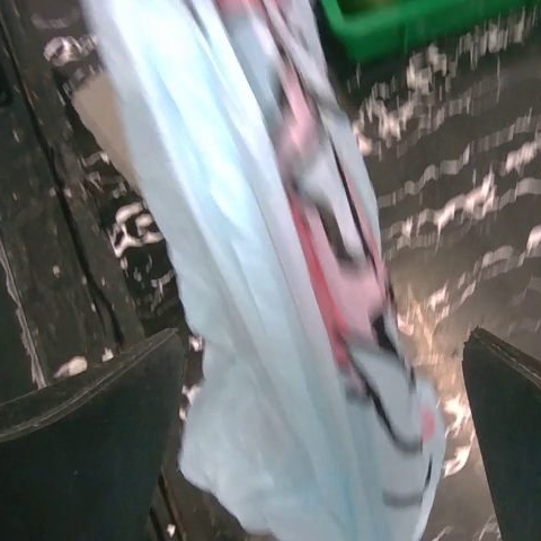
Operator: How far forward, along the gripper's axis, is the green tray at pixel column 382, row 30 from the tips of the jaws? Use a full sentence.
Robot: Depth-wise, along the approach, the green tray at pixel column 382, row 30 lies in front of the fingers by 0.340 m.
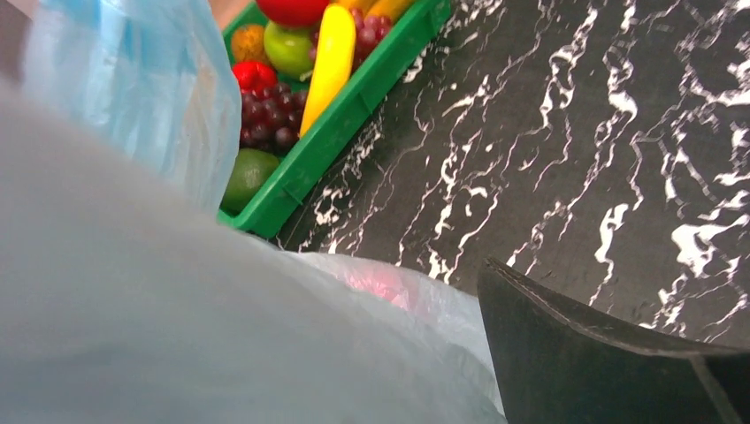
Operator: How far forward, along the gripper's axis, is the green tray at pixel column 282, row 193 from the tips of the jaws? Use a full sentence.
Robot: Depth-wise, along the approach, the green tray at pixel column 282, row 193 lies in front of the fingers by 0.172 m.
